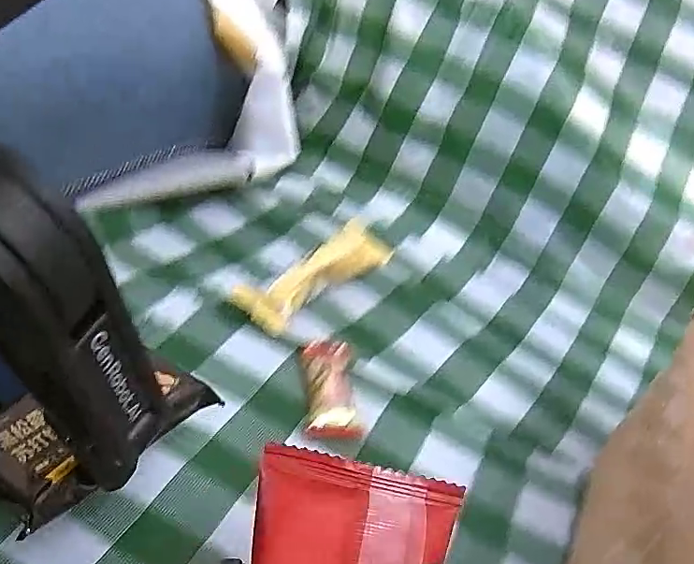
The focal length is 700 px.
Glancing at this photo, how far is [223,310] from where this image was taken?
40.1 cm

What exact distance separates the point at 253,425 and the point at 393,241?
253 mm

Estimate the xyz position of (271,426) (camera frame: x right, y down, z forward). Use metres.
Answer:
(-0.037, 0.070, 0.335)

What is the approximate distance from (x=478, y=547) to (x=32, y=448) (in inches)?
8.33

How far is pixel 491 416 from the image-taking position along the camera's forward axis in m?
0.41

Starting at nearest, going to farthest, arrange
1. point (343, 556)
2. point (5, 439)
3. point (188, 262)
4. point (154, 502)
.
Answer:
1. point (343, 556)
2. point (5, 439)
3. point (154, 502)
4. point (188, 262)

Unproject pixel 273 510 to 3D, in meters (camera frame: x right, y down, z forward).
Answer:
(-0.016, 0.049, 0.144)

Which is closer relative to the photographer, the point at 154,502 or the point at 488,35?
the point at 154,502

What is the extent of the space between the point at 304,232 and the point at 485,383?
0.562 ft

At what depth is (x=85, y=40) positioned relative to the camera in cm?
37.7

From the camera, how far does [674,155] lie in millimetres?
544

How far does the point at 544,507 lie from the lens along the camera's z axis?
353 mm

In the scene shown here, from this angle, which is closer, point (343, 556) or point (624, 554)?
point (343, 556)

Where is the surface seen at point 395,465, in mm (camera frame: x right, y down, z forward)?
(24, 92, 343)

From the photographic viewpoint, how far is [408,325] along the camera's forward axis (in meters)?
0.46

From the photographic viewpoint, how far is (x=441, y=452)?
1.198ft

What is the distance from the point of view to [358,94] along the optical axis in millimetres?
600

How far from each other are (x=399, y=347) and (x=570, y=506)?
0.471 ft

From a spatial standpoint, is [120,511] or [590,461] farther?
[590,461]

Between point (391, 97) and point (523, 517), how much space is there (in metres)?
0.38

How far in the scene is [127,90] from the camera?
423 millimetres

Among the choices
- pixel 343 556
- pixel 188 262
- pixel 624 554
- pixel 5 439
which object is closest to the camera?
pixel 343 556

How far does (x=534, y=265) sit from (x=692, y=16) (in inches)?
10.78
